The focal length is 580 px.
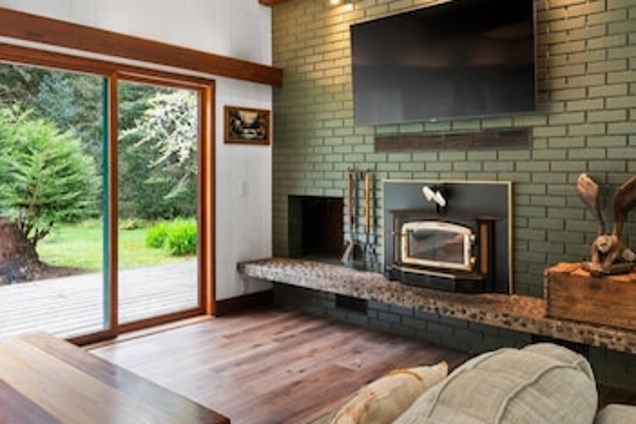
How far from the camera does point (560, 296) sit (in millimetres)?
3165

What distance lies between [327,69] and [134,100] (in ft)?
5.16

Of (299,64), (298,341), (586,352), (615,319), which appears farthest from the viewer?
(299,64)

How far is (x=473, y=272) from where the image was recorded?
3784 mm

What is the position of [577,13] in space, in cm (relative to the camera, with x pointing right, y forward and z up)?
(153, 350, 118)

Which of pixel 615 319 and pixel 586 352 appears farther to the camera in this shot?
pixel 586 352

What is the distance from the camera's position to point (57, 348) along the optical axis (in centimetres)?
253

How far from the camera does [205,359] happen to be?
12.3ft

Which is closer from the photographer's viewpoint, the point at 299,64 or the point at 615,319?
the point at 615,319

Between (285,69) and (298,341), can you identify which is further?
(285,69)

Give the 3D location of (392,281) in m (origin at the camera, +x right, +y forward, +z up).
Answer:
(0.51, 4.11, -0.48)

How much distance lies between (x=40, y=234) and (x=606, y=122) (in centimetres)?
360

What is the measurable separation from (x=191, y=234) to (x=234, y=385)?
1740 mm

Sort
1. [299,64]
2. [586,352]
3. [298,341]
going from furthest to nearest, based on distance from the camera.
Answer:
[299,64] > [298,341] > [586,352]

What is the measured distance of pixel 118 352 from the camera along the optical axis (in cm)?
384

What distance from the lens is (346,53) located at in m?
4.65

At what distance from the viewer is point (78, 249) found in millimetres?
4021

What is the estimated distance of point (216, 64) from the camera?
181 inches

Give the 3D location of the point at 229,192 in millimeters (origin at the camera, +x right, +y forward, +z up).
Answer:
(-760, 4886, 164)

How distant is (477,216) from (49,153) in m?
2.91

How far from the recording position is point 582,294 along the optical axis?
10.2 feet

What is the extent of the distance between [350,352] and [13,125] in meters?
2.68

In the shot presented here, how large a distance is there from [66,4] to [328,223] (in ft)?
9.28
